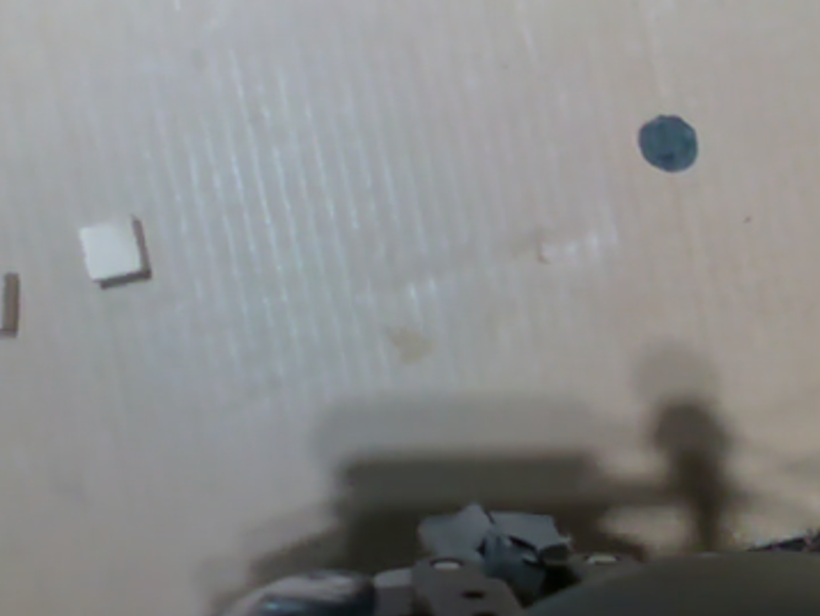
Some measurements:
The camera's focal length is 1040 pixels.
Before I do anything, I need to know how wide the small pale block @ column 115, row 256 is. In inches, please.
About 0.8 in

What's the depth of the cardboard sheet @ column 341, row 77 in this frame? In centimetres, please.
About 36.4 cm

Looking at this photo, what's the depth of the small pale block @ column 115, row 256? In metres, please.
About 0.353 m

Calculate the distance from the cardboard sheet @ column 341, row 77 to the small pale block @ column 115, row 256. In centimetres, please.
About 10.0 cm

